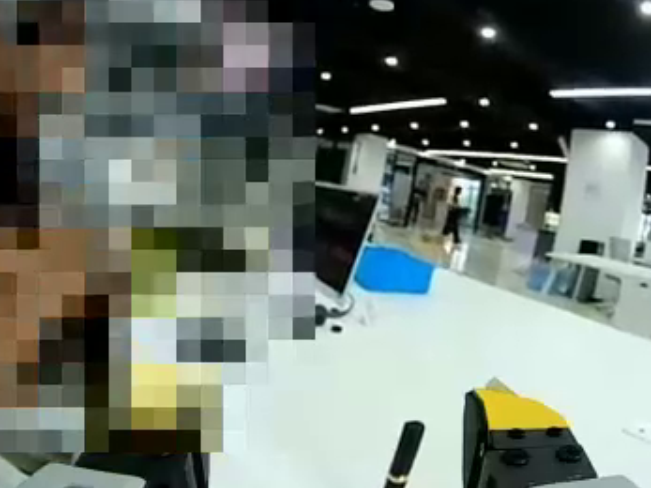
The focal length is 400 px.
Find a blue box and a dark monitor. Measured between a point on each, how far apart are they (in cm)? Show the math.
Blue box: at (387, 269), depth: about 108.1 cm
Dark monitor: at (346, 209), depth: about 88.9 cm
Gap across the image: about 20.4 cm
Depth gap = 108.1 - 88.9 = 19.2 cm
Distance = sqrt(gap across the image^2 + depth gap^2) = sqrt(20.4^2 + 19.2^2) = 28.0 cm
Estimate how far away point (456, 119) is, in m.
5.192
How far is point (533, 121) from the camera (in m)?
5.195
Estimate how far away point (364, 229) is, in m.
0.807
